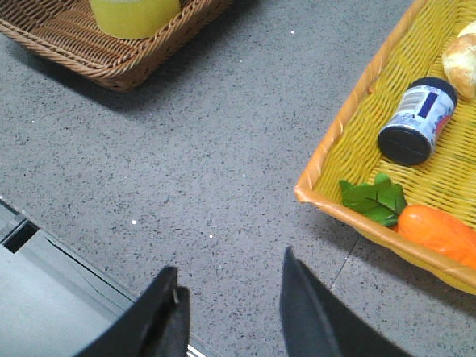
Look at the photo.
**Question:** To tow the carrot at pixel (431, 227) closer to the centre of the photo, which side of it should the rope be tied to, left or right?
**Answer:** left

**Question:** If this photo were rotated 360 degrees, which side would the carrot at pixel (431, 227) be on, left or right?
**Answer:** right

